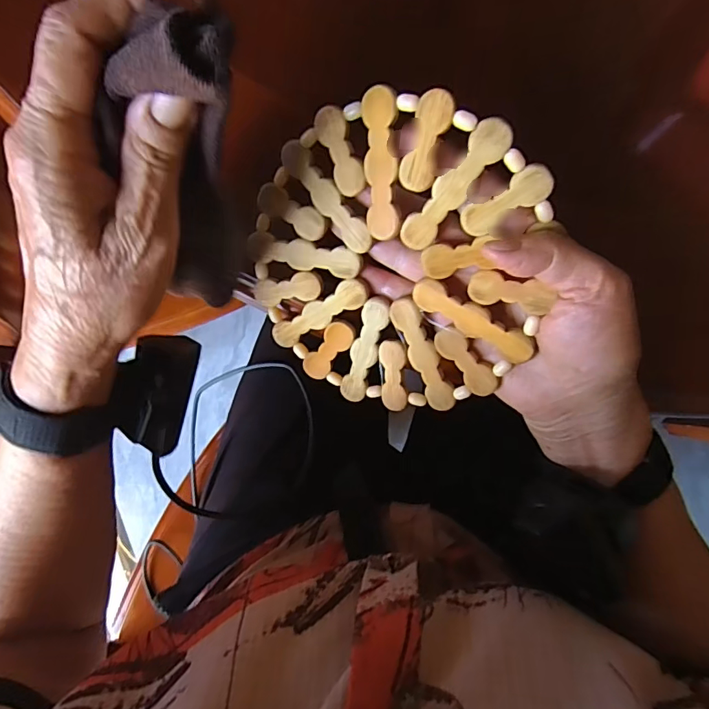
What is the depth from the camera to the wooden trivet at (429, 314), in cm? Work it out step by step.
Opposite edges: (393, 89), (393, 411)
Real size across the view ≈ 16.9 cm
Size in pixels = 411 - 89 = 322 px
Focal length ≈ 480 px
Depth = focal length · real size / size in pixels = 480 · 16.9 / 322 = 25.2 cm
